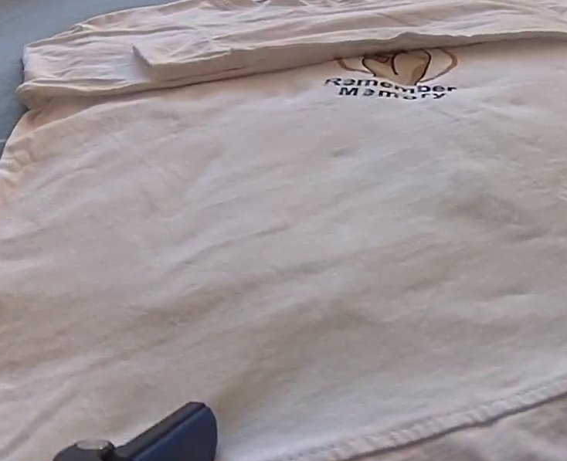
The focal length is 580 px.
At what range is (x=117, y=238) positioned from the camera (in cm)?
22.2

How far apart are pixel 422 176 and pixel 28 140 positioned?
8.13 inches

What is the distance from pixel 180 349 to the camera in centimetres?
17.5

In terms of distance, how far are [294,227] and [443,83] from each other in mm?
158

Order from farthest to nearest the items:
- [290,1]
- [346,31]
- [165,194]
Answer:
[290,1] > [346,31] > [165,194]

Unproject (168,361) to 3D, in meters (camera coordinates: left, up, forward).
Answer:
(0.036, -0.039, 0.172)

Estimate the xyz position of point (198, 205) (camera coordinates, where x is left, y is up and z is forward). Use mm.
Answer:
(35, 11, 235)

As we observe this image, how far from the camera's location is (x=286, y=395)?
0.16 meters

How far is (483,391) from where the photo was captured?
0.15 metres

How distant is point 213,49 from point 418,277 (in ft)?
0.79

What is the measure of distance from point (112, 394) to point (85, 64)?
0.952 feet

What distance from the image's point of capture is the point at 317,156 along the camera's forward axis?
259 millimetres

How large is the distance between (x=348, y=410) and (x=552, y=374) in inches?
2.39

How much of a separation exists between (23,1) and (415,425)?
75.2cm

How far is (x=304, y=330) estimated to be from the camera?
0.578 ft

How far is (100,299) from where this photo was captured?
0.641 feet

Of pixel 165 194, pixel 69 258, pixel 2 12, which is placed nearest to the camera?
pixel 69 258

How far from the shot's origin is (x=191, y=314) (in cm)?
18.5

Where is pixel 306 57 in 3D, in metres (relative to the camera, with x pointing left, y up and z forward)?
(-0.011, 0.108, 0.350)

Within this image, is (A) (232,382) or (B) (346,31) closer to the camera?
(A) (232,382)

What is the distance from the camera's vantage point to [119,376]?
169 millimetres

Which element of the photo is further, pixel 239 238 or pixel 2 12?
pixel 2 12

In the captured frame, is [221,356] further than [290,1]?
No
